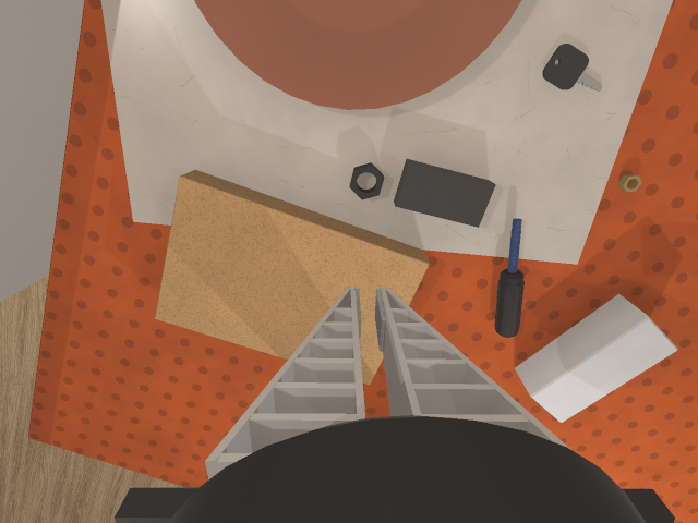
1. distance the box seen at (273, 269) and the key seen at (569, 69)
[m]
0.277 m
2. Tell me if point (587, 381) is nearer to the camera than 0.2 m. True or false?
false
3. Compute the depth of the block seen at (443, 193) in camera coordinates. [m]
0.304 m
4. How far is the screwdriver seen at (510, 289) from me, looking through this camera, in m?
0.334 m
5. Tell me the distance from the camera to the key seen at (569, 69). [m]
0.280 m
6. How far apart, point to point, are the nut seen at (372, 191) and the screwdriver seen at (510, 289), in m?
0.151 m
